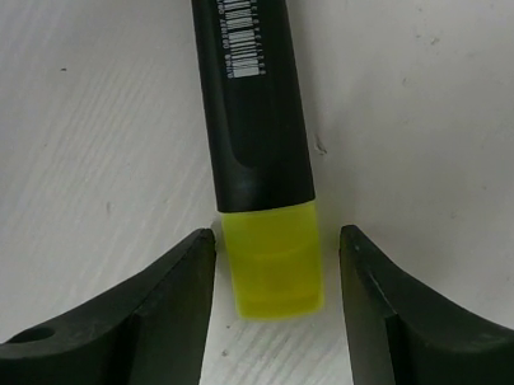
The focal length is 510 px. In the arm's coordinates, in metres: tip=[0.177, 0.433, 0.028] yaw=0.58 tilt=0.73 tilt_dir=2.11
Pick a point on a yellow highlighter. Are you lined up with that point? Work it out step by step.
Yellow highlighter: pixel (255, 116)
Where the gripper would land, going straight down: (277, 238)
Gap right in the picture ~ -0.005 m
Gap up in the picture ~ 0.037 m
Picture right, in the arm's axes = (cos(yaw), sin(yaw)) = (cos(0.58), sin(0.58)) = (0.836, 0.548)
Picture up, in the arm's axes = (-sin(yaw), cos(yaw)) = (-0.548, 0.836)
Move = gap right * picture right + gap up * picture up = -0.005 * (0.836, 0.548) + 0.037 * (-0.548, 0.836) = (-0.024, 0.028) m
Goal = tip + move = (0.177, 0.433) + (-0.024, 0.028) = (0.153, 0.461) m
Length of the move = sqrt((-0.024)**2 + 0.028**2) = 0.037 m
Lined up (within 0.02 m)? 0.037 >= 0.02, so no
